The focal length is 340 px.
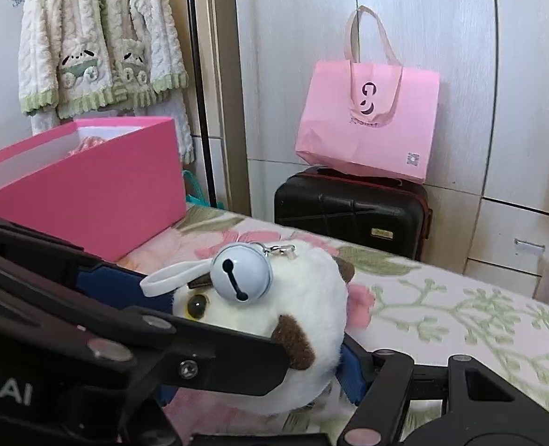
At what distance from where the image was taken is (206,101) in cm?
118.3

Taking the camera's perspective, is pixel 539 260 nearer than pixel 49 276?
No

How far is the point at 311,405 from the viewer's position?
0.166m

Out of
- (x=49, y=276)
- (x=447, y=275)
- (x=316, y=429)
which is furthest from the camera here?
(x=447, y=275)

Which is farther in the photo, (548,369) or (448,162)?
(448,162)

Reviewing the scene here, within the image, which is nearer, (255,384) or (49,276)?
(255,384)

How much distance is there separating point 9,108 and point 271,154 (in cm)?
117.9

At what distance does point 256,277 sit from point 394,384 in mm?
52

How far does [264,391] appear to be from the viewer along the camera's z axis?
10.0cm

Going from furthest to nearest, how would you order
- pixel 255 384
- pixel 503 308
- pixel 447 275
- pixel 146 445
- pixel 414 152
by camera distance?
pixel 414 152, pixel 447 275, pixel 503 308, pixel 255 384, pixel 146 445

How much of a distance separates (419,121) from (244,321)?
70.3cm

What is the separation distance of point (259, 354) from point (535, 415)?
7.6 centimetres

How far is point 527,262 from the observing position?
0.782 meters

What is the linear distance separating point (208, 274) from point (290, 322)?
0.034 metres

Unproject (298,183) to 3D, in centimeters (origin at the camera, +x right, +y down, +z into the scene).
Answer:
(5.7, -9.3, 82.3)

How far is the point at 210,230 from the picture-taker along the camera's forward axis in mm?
344

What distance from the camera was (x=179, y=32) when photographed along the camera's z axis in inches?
41.67

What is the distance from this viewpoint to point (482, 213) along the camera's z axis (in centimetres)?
80.5

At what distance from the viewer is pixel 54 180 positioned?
0.737ft

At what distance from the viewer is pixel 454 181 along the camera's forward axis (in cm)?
81.1

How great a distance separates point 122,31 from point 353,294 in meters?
1.082

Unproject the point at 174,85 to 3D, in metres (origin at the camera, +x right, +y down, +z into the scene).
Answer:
(-0.319, -0.457, 1.052)

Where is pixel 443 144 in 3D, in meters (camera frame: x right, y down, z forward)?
(0.421, -0.203, 0.787)
